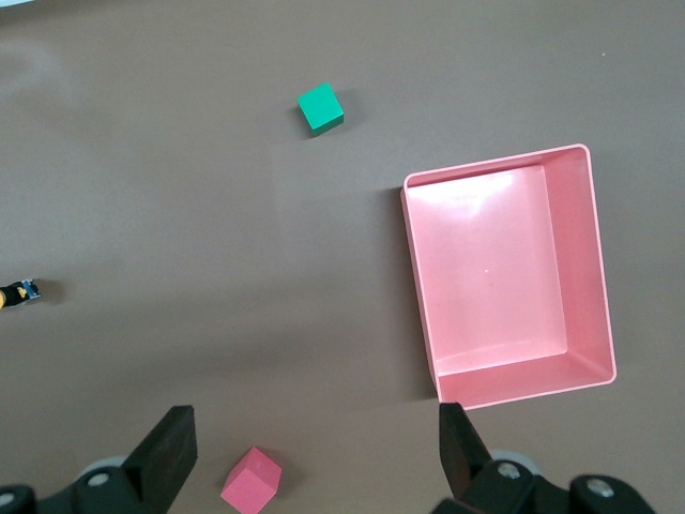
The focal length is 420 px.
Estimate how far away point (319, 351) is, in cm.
64.5
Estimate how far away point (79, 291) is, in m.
0.63
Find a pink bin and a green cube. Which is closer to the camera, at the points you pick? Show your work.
Pink bin: pixel (503, 230), depth ≈ 62.5 cm
Green cube: pixel (319, 106), depth ≈ 56.3 cm
Compare the depths: 56.3 < 62.5
Answer: green cube
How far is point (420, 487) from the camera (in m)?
0.67
